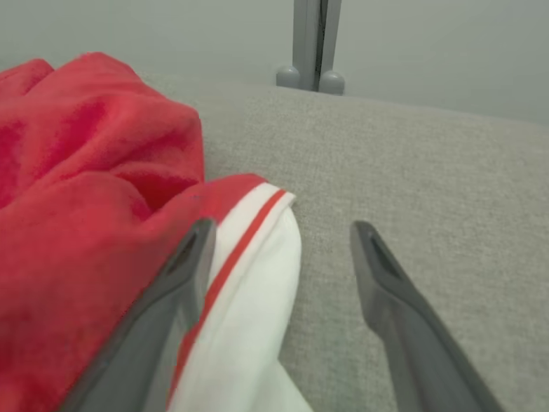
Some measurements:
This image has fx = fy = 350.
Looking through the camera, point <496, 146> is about 0.22m away.
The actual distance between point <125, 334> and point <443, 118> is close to 0.26m.
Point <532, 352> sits 0.12m from the camera.
